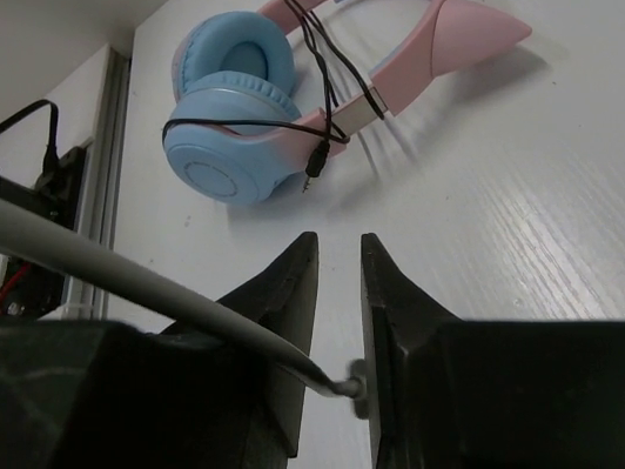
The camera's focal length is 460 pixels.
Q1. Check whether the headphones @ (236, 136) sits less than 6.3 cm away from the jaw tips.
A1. Nope.

